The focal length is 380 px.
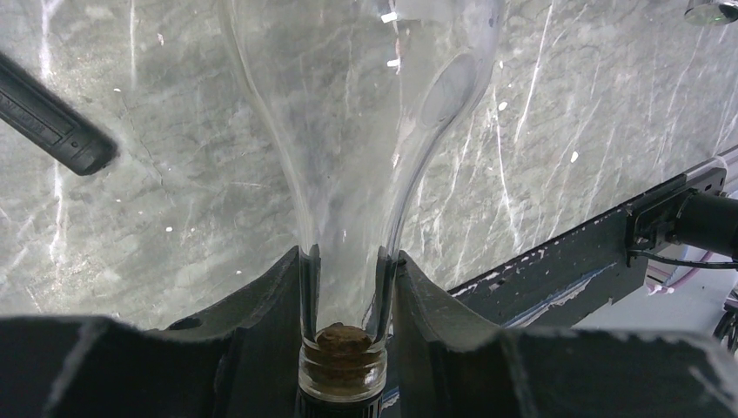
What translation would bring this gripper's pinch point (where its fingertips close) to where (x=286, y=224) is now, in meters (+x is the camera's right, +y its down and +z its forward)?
(-0.041, -0.010, 0.071)

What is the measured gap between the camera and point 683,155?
1.419 feet

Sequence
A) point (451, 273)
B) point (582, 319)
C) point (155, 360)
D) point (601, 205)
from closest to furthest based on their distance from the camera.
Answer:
point (155, 360) → point (451, 273) → point (601, 205) → point (582, 319)

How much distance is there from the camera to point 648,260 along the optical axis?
0.451 metres

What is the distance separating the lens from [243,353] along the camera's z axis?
66mm

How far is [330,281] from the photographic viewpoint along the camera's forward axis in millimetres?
124

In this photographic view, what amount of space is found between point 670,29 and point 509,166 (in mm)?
228

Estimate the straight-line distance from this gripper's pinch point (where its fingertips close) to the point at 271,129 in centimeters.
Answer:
9.1

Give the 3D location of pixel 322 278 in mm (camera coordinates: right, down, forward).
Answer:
(-15, 22, 125)

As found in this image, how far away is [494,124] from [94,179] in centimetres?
24.9

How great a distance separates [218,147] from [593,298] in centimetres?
41.4

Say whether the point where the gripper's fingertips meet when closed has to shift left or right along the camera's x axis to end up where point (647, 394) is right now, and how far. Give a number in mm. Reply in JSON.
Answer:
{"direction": "right", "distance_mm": 29}

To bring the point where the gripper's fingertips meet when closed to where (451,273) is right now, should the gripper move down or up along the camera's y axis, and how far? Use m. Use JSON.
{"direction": "down", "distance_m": 0.031}

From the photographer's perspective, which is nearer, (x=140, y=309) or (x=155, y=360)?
(x=155, y=360)

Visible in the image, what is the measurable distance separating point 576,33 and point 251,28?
25.1 cm

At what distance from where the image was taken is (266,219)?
21.3 centimetres

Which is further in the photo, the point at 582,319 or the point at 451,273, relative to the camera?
the point at 582,319

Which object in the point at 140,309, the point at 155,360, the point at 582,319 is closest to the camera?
the point at 155,360

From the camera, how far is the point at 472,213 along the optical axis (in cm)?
29.1

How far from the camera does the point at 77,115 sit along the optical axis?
15.7 cm

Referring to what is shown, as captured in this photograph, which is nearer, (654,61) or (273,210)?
(273,210)

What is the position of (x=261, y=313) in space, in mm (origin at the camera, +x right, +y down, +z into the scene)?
(-23, 22, 82)

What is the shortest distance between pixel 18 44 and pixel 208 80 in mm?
69

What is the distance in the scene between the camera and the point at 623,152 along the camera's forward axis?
370 mm

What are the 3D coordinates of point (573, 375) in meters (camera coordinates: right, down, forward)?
(0.018, 0.014, 0.032)

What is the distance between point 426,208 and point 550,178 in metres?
0.134

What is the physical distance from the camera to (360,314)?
12.1cm
